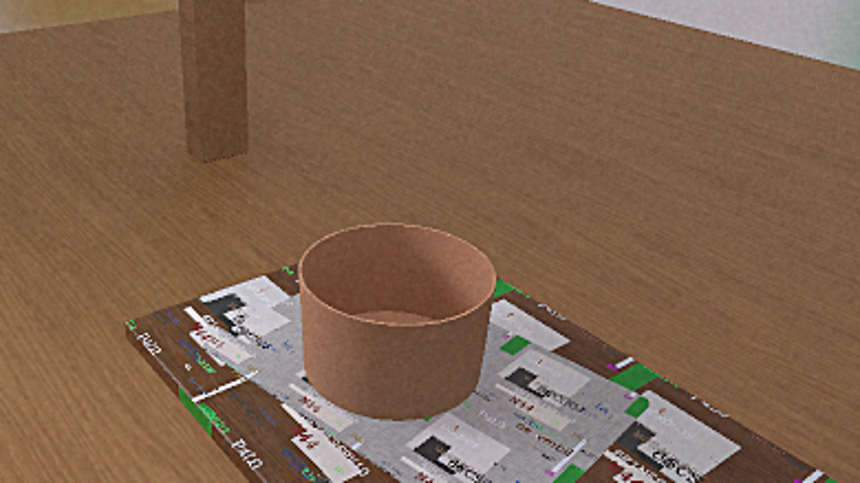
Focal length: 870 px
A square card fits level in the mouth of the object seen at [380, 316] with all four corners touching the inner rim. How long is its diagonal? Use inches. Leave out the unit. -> 9
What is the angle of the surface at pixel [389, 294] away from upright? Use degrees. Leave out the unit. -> 3
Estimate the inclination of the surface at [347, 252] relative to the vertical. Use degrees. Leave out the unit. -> 3
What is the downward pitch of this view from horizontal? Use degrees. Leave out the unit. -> 29
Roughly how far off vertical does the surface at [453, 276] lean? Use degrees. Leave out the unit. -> 3
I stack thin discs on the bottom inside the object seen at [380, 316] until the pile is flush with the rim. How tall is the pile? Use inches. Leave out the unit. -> 5
